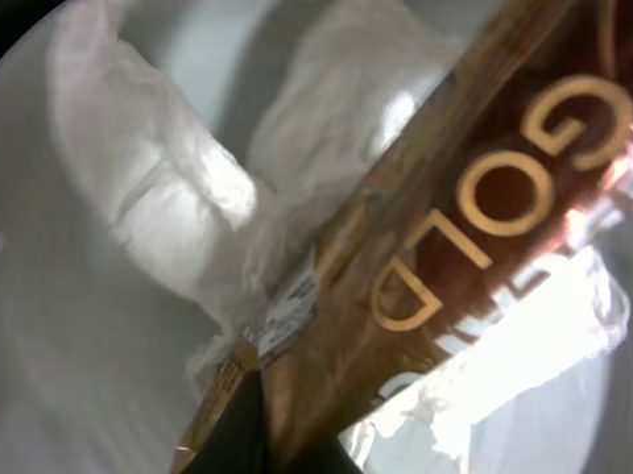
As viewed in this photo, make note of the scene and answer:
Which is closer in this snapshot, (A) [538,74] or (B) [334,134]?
(A) [538,74]

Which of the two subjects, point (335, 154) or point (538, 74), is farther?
point (335, 154)

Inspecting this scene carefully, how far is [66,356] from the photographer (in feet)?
0.374

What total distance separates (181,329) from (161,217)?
0.100ft

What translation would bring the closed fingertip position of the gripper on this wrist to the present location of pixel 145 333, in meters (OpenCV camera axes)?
(-0.037, -0.008, 0.019)

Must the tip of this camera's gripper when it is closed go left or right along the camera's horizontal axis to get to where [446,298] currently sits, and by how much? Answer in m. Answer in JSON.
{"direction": "right", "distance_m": 0.027}

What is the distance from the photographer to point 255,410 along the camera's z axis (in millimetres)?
72

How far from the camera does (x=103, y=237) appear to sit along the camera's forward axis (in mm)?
109

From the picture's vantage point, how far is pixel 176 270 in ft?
0.360

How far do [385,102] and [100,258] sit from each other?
0.083 metres

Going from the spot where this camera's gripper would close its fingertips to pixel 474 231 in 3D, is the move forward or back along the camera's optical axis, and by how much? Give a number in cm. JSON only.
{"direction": "back", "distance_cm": 3.7}

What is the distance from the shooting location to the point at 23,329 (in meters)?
0.111

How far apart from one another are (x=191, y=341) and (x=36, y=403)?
2.03 inches

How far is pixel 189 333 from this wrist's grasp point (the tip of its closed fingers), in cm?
3.1

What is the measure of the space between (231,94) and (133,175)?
0.032 m

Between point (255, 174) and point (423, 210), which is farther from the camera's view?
point (255, 174)

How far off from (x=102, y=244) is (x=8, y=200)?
0.085 feet

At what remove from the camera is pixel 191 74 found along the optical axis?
10.0 cm

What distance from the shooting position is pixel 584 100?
0.053 m

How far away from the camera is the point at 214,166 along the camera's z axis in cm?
10.4

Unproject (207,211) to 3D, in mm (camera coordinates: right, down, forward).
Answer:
(-28, -7, 107)

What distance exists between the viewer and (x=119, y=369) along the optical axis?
0.376 feet

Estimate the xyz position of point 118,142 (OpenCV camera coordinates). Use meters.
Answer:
(-0.050, -0.024, 0.103)

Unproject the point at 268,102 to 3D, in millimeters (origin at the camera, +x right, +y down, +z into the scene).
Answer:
(-12, -33, 103)
